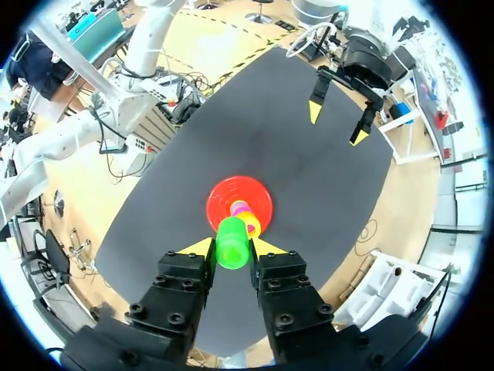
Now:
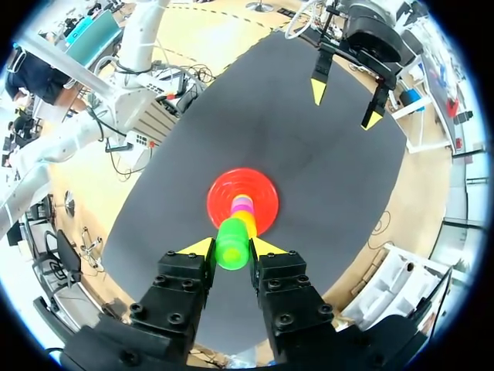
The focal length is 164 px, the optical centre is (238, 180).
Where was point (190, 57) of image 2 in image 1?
[187, 64]
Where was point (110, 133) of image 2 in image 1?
[111, 135]
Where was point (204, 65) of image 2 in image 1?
[201, 73]
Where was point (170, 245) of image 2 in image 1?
[167, 248]
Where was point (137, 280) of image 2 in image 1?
[130, 282]
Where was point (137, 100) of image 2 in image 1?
[140, 105]
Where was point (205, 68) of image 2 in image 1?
[202, 76]
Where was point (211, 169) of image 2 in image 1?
[210, 176]
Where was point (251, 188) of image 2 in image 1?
[247, 194]
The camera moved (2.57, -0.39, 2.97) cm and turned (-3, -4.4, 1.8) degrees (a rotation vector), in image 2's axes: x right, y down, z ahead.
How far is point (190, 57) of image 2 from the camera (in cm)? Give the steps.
Same point in image 1: (187, 64)
Lens distortion: too large to triangulate
Depth ~ 118.9 cm
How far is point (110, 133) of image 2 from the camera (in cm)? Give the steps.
Same point in image 1: (111, 135)
Lens distortion: too large to triangulate
Depth ~ 42.2 cm
